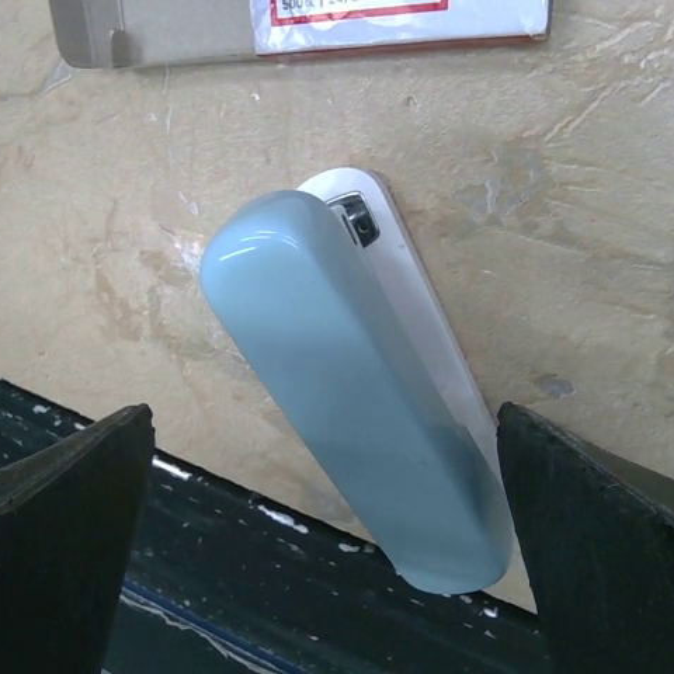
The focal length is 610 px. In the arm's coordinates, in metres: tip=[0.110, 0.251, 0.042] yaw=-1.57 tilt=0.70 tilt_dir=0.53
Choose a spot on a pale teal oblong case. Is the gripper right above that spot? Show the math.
Pale teal oblong case: pixel (360, 386)
Going straight down, the gripper lands at: (367, 409)
Error right in the image: about 0.016 m
Error up in the image: about 0.024 m
Image right, in the arm's axes = (cos(yaw), sin(yaw)) = (cos(-1.57), sin(-1.57)) = (0.001, -1.000)
Image up, in the arm's axes = (-sin(yaw), cos(yaw)) = (1.000, 0.001)
Move = error right * image right + error up * image up = 0.016 * (0.001, -1.000) + 0.024 * (1.000, 0.001) = (0.024, -0.016) m
Goal = tip + move = (0.110, 0.251) + (0.024, -0.016) = (0.134, 0.235) m
Distance to move = sqrt(0.024^2 + (-0.016)^2) = 0.029 m
Lined up (within 0.02 m)? 0.029 >= 0.02, so no
